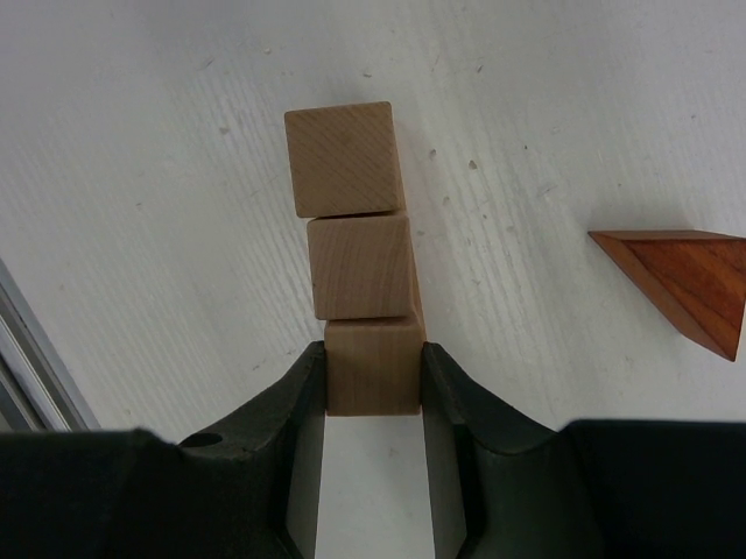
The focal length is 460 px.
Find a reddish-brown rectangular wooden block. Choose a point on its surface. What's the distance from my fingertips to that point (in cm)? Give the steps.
Where the fingertips would meet: pixel (378, 342), depth ≈ 14.9 cm
Reddish-brown rectangular wooden block: pixel (343, 154), depth ≈ 12.5 cm
Forward = object depth - fingertip depth = 12.5 - 14.9 = -2.4 cm
Right of the fingertips ≈ -0.9 cm
Down from the fingertips ≈ -5.4 cm
Straight-line distance = sqrt(forward^2 + right^2 + down^2) = sqrt((-2.4)^2 + (-0.9)^2 + (-5.4)^2) = 6.0 cm
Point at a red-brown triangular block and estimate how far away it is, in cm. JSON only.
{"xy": [690, 273], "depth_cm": 14.6}
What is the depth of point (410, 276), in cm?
13.3
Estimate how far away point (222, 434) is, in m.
0.07
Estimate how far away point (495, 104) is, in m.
0.16
